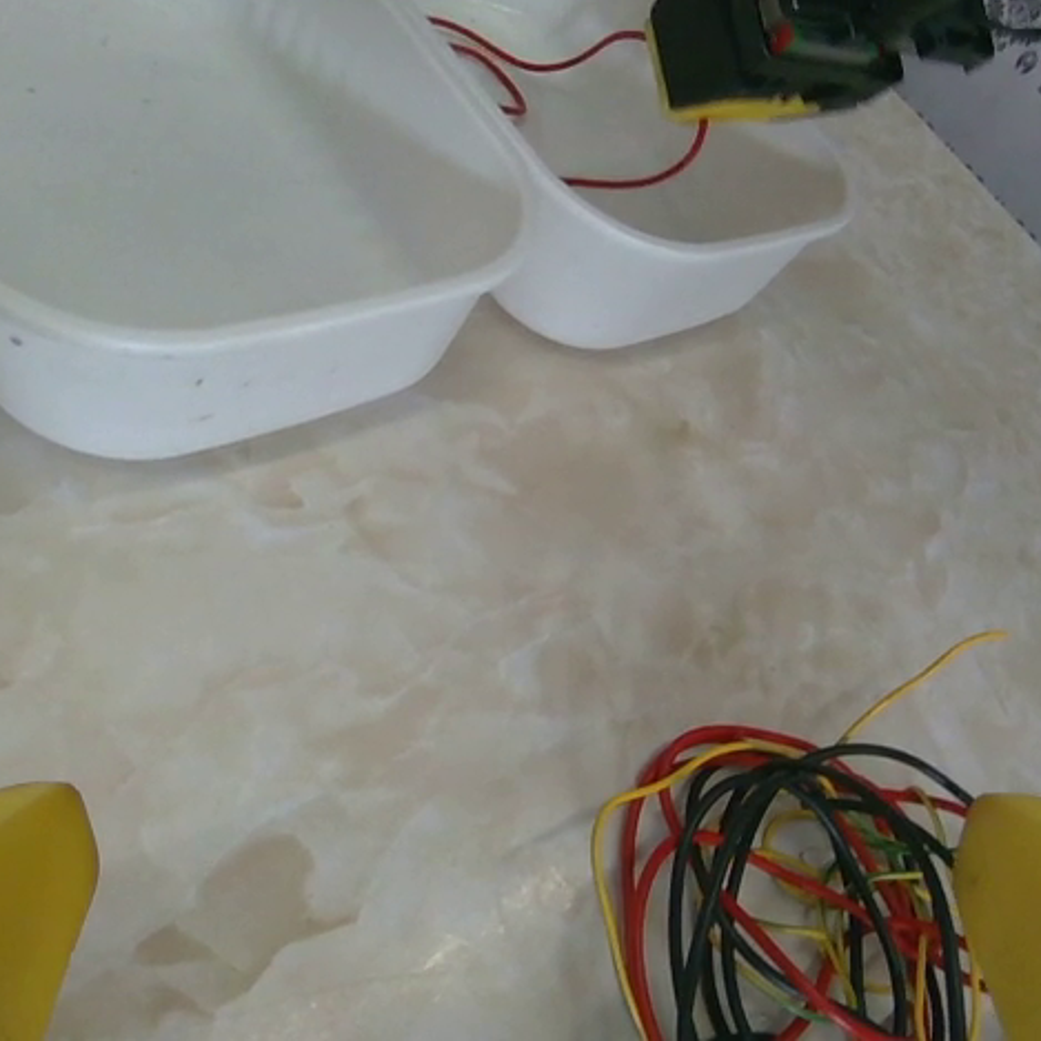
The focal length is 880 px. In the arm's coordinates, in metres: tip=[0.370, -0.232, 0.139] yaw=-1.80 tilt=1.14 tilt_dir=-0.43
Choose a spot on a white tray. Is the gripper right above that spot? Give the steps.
White tray: pixel (209, 209)
Going straight down, the gripper lands at: (294, 993)
Gap right in the picture: about -0.067 m
Gap up in the picture: about 0.227 m
Picture right, in the arm's axes = (cos(yaw), sin(yaw)) = (cos(-1.80), sin(-1.80)) = (-0.227, -0.974)
Picture up, in the arm's axes = (-sin(yaw), cos(yaw)) = (0.974, -0.227)
Move = gap right * picture right + gap up * picture up = -0.067 * (-0.227, -0.974) + 0.227 * (0.974, -0.227) = (0.236, 0.014) m
Goal = tip + move = (0.370, -0.232) + (0.236, 0.014) = (0.606, -0.218) m
Length of the move = sqrt(0.236^2 + 0.014^2) = 0.236 m
Lined up (within 0.02 m)? 0.236 >= 0.02, so no
